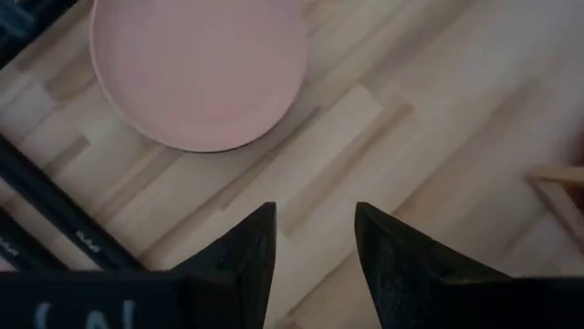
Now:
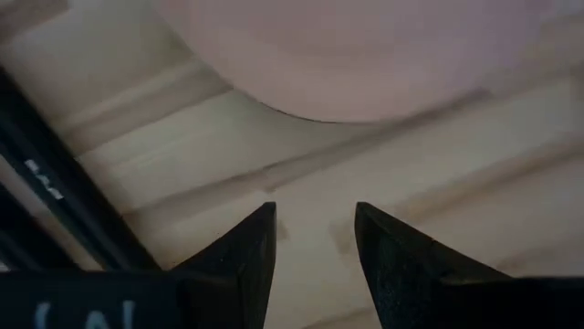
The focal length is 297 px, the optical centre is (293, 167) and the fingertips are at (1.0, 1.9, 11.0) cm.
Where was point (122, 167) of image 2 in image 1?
[131, 224]
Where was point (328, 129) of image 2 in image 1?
[243, 158]
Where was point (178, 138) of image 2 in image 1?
[159, 194]
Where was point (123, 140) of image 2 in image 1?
[129, 206]
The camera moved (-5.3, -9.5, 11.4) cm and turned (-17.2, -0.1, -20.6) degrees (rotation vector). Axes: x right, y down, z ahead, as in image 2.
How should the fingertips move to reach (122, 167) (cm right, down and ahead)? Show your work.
Match in image 1: (131, 224)
Lens distortion: small
With the camera's turn undone = (131, 224) rotated by (17.2, 0.1, 20.6) degrees = (135, 74)
Shift in y = 74 - 167 = -93 px
Pixels from centre = 74 - 167 = -93 px
Depth = (focal length * move down - pixels from centre * move ahead) / shift = (297 * (-9.5) - (-93) * 11.4) / (-93) = (-2821.5 - (-1060.2)) / (-93) = -1761.3 / (-93) = 18.9 cm
Right of the camera = (x - centre x) * depth / focal length = (122 - 293) * 18.9 / 297 = -10.9 cm
Down from the camera = (y - centre y) * depth / focal length = (167 - 167) * 18.9 / 297 = 0.0 cm
Offset = (right, down, depth) - fingertips = (-10.9, 0.0, 18.9) - (1.0, 1.9, 11.0) = (-11.9, -1.9, 7.9) cm
Would the fingertips close on that exact spot? no
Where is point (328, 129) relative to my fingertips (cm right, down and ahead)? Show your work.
Match in image 1: (243, 158)
Lens distortion: small
With the camera's turn undone = (243, 158) rotated by (17.2, 0.1, 20.6) degrees = (264, 48)
Shift in y = 48 - 129 = -81 px
Pixels from centre = 48 - 167 = -119 px
Depth = (focal length * move down - pixels from centre * move ahead) / shift = (297 * (-9.5) - (-119) * 11.4) / (-81) = (-2821.5 - (-1356.6)) / (-81) = -1464.9 / (-81) = 18.1 cm
Right of the camera = (x - centre x) * depth / focal length = (328 - 293) * 18.1 / 297 = 2.1 cm
Down from the camera = (y - centre y) * depth / focal length = (129 - 167) * 18.1 / 297 = -2.3 cm
Offset = (right, down, depth) - fingertips = (2.1, -2.3, 18.1) - (1.0, 1.9, 11.0) = (1.1, -4.2, 7.1) cm
Would the fingertips close on that exact spot? no
